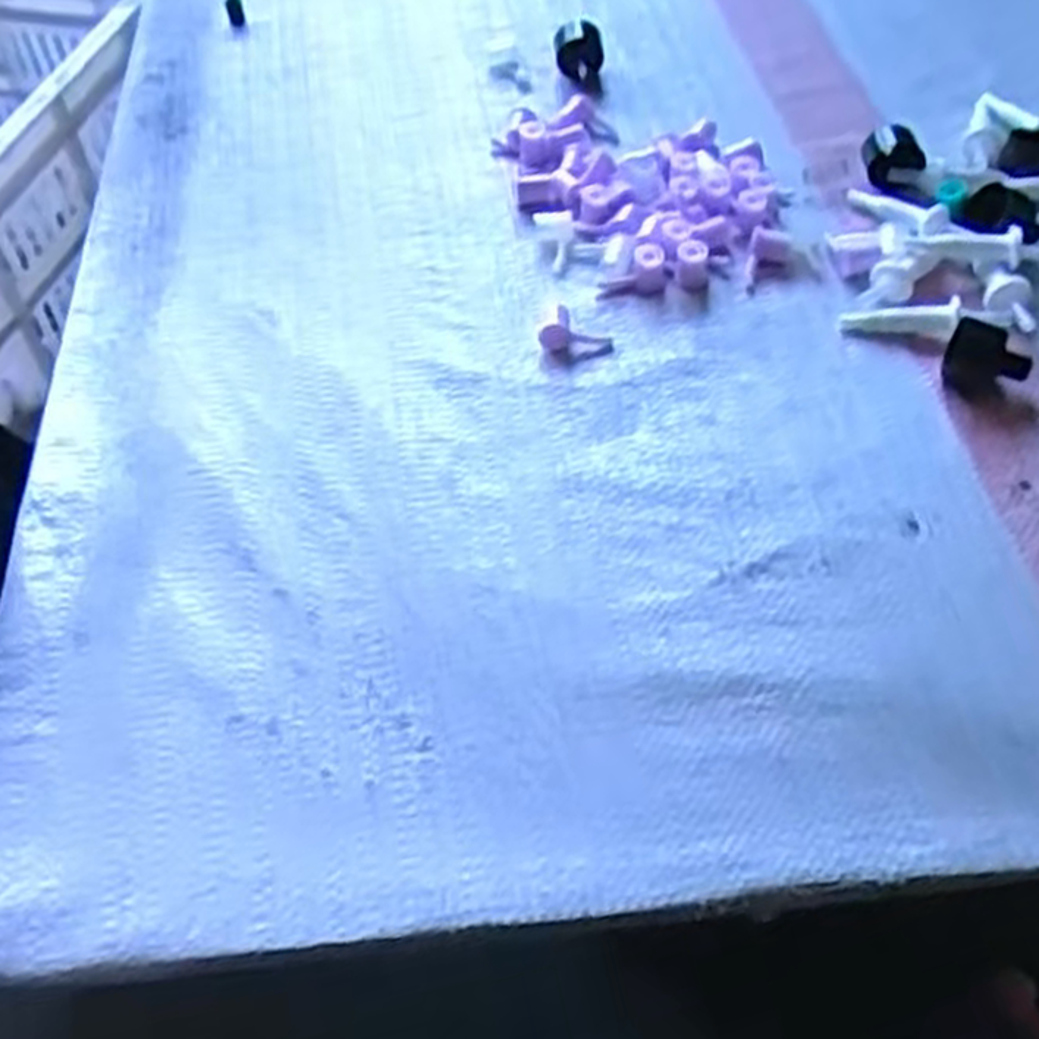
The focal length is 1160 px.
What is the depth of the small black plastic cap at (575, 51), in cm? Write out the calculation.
Opposite edges: (579, 19), (578, 84)
True size: about 4.0 cm
Apparent size = sqrt((579 - 578)^2 + (84 - 19)^2) = 65 px
Distance from the camera = focal length * true size / apparent size = 1160 * 4.0 / 65 = 71.4 cm
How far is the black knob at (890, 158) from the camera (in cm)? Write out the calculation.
Opposite edges: (894, 123), (894, 191)
True size: about 3.7 cm
Apparent size = 191 - 123 = 68 px
Distance from the camera = focal length * true size / apparent size = 1160 * 3.7 / 68 = 63.1 cm
